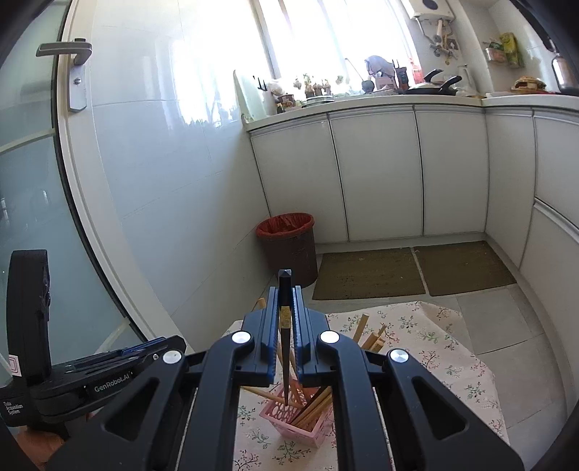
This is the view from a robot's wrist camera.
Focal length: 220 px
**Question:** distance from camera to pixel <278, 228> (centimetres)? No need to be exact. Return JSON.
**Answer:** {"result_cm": 110}

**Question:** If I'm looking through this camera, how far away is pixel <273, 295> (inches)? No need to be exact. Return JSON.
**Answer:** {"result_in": 4}

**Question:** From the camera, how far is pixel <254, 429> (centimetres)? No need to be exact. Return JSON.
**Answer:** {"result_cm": 27}

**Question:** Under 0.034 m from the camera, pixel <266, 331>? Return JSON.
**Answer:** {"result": false}

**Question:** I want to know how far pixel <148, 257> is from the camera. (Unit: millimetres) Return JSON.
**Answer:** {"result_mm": 498}

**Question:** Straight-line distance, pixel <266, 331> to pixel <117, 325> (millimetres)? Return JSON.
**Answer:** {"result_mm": 392}

